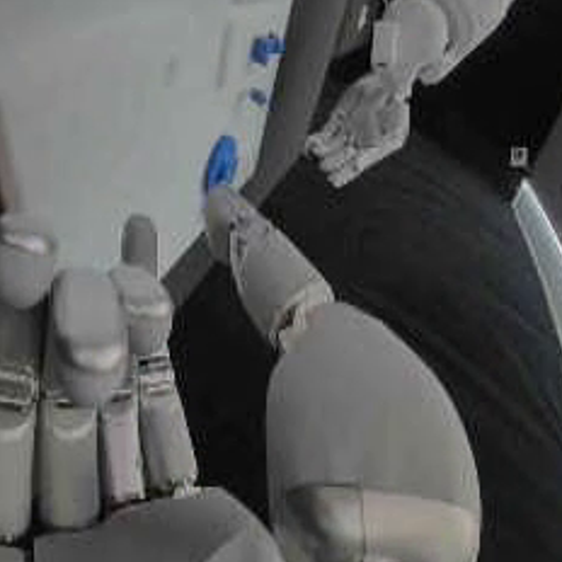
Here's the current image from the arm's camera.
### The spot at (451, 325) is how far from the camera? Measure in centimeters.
Around 126.8 centimeters.

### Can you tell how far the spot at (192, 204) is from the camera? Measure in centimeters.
Approximately 34.6 centimeters.

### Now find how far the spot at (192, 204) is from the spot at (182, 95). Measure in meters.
I get 0.122 meters.

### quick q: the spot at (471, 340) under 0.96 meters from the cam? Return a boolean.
false

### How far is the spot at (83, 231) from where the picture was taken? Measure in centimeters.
I'd estimate 18.9 centimeters.

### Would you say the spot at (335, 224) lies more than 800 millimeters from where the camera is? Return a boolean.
true

